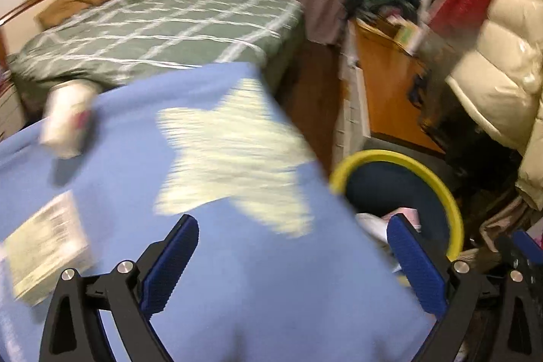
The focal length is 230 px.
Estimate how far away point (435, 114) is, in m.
0.644
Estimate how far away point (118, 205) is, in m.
0.194
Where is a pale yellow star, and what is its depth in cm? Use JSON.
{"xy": [238, 154], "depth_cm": 26.9}
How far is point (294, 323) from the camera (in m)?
0.156
